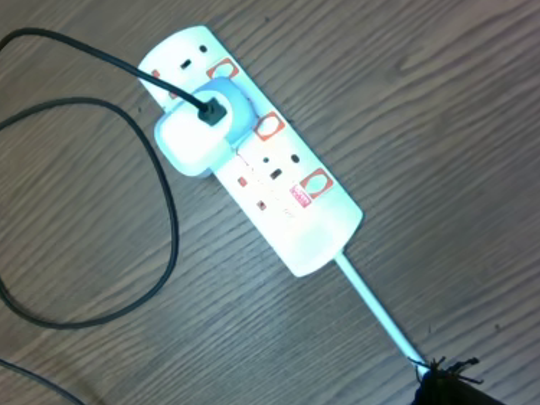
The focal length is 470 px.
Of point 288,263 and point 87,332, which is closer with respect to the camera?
point 288,263

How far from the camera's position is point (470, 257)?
1.159ft

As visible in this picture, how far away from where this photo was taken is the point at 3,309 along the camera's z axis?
0.39 meters

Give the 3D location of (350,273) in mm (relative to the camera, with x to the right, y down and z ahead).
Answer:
(57, 52, 353)

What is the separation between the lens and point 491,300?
1.152 feet

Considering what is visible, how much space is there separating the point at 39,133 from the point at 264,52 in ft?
0.67

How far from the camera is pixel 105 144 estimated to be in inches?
15.05

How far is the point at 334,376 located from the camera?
0.36m

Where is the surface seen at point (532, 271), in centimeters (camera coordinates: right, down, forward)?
(17.5, 4.8, 35.0)

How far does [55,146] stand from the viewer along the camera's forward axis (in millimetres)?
386

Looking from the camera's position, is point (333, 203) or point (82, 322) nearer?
point (333, 203)

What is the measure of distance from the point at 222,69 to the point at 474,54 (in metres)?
0.18

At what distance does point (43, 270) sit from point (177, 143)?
180 mm

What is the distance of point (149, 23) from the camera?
0.38 meters

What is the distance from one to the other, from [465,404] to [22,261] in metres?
0.39

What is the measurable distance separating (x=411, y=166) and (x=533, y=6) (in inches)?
5.18

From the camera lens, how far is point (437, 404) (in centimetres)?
9.3

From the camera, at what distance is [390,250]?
0.36m

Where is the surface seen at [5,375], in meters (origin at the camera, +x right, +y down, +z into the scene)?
(-0.239, 0.157, 0.384)

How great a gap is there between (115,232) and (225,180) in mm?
109
